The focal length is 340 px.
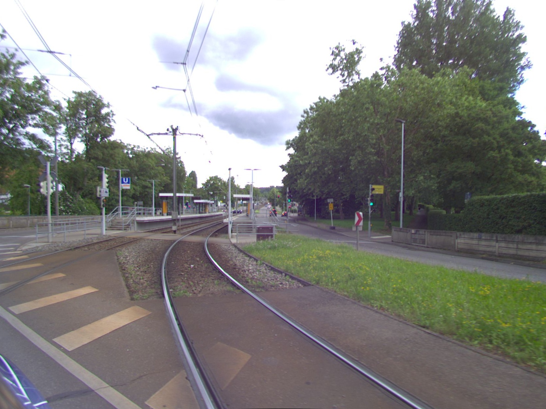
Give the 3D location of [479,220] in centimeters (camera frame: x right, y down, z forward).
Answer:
(1197, 87, 1933)

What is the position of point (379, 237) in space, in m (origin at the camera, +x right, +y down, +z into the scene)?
(8.00, 2.42, 25.31)

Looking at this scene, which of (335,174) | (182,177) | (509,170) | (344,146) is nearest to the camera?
(509,170)

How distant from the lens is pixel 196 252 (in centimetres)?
1297

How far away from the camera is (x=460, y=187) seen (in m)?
23.9

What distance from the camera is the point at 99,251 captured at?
1265 centimetres

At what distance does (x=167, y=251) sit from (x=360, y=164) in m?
17.7

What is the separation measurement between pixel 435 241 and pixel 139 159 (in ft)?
196

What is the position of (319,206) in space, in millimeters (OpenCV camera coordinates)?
(8767, 314, 63932)

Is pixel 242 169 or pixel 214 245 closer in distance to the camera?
pixel 214 245

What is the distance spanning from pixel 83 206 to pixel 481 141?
141 ft

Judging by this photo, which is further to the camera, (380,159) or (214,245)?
(380,159)

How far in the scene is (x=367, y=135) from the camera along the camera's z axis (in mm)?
26926

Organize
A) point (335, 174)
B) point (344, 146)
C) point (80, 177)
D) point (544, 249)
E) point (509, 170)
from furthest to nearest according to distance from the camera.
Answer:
1. point (80, 177)
2. point (335, 174)
3. point (344, 146)
4. point (509, 170)
5. point (544, 249)

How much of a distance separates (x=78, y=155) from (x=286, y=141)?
96.8 ft

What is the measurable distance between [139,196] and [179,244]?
5490cm

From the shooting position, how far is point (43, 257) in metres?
10.6

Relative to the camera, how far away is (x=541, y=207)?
50.9 ft

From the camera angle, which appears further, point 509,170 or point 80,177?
point 80,177

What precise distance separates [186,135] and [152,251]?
14112mm

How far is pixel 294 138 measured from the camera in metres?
54.8

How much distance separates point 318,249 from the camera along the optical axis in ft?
41.3

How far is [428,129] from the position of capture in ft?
79.2
